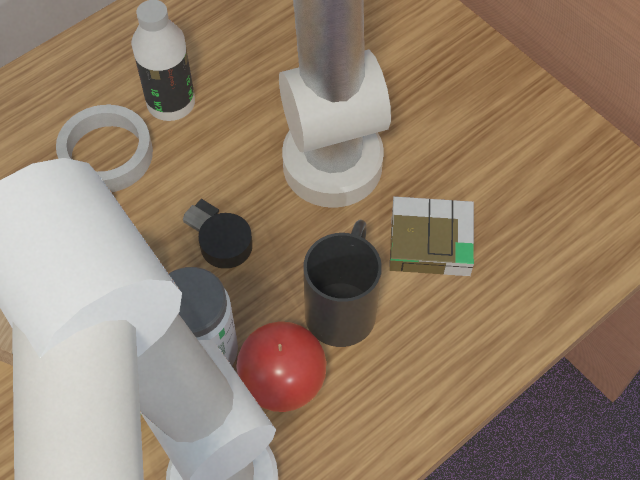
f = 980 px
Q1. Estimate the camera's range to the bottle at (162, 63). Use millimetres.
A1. 994 mm

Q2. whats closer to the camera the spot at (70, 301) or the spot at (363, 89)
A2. the spot at (70, 301)

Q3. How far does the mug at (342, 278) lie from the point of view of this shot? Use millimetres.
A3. 964 mm

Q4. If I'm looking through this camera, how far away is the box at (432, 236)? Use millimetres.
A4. 973 mm

